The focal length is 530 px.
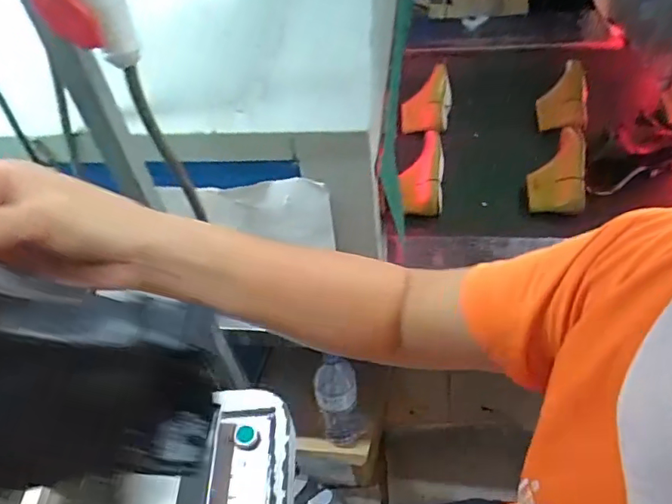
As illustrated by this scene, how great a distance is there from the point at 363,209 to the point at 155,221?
1.587 feet

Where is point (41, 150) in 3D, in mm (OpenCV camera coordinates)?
(-431, -149, 768)

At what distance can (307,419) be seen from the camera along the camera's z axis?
119.4 cm

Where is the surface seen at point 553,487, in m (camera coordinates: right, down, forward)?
(0.132, 0.143, 0.319)

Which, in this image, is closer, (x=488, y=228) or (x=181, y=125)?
(x=181, y=125)

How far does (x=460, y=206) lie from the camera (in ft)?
3.57

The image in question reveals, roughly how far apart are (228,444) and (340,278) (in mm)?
354

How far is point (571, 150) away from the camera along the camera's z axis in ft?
3.57

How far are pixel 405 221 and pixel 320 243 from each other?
0.26 meters

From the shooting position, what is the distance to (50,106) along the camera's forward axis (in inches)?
27.57

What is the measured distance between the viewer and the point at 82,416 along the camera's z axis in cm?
62.1

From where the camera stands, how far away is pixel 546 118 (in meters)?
1.20

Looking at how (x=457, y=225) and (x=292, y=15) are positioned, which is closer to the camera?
(x=457, y=225)

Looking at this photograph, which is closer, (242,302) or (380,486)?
(242,302)

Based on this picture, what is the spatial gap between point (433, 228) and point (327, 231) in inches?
12.39

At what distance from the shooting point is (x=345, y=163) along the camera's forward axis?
2.342 ft

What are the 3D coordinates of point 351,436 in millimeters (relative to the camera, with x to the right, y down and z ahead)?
(35, 423, 1204)

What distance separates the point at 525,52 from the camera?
1.36 meters

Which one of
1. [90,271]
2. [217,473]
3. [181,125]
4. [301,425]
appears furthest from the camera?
[301,425]

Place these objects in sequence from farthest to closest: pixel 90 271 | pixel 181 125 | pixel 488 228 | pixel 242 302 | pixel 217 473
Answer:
1. pixel 488 228
2. pixel 181 125
3. pixel 217 473
4. pixel 242 302
5. pixel 90 271

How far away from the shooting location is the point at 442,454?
1.46m

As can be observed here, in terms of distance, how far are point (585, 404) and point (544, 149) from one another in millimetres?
962

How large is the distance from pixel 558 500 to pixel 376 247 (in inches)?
21.52
